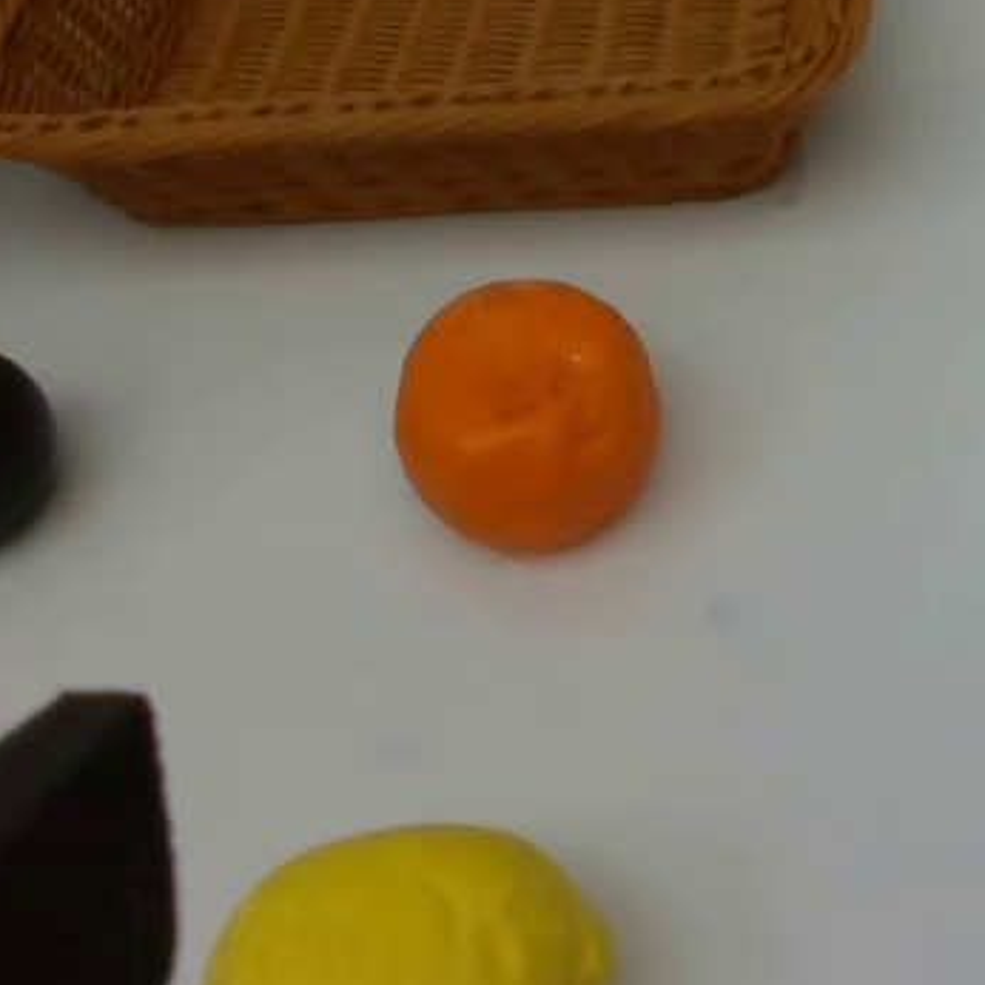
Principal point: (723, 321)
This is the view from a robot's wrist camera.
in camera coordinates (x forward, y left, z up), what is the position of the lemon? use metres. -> (0.345, 0.057, -0.117)
